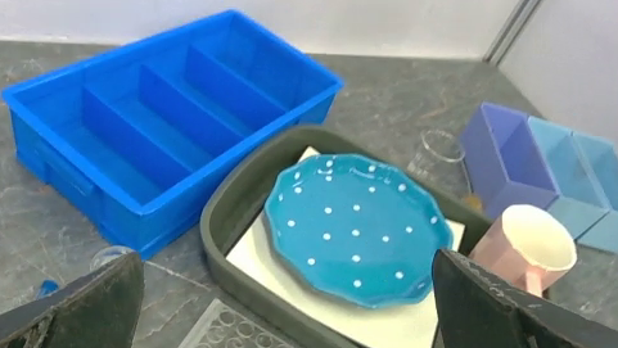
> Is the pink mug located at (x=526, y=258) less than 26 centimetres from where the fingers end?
Nope.
